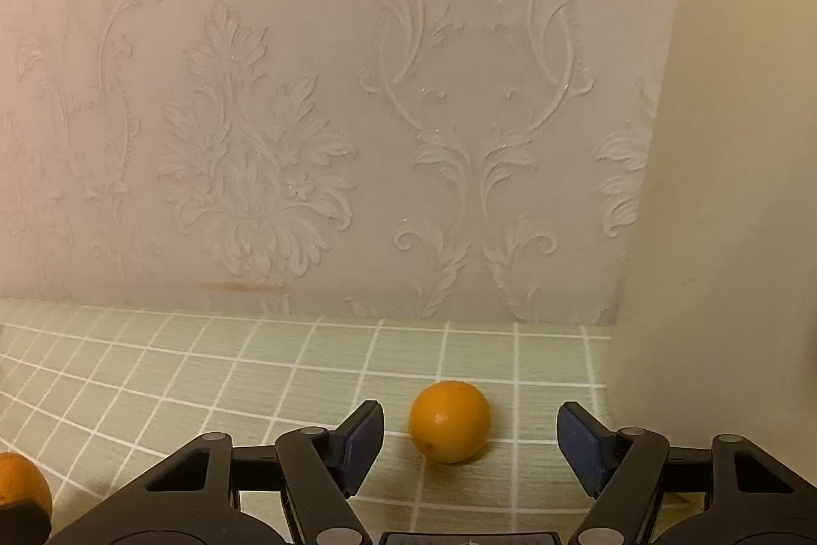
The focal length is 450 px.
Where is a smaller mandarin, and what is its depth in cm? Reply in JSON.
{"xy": [450, 421], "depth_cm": 16.0}
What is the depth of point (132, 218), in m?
0.244
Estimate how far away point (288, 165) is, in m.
0.222
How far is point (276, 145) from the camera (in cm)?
21.6
